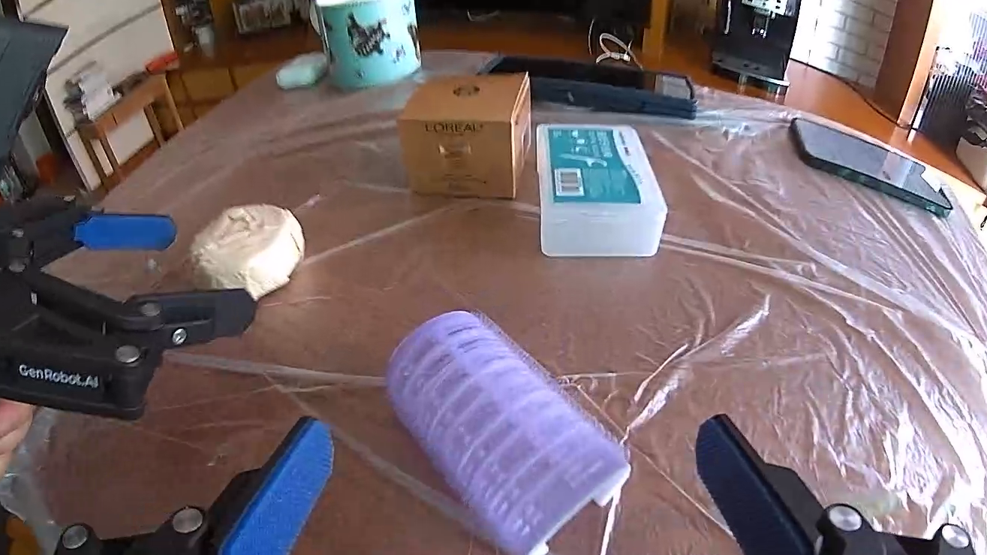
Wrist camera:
> Tell me which of the roller and the wad sits nearer to the lens.
The roller
> Looking at this photo, what's the depth of the phone? Roughly is fine.
10 in
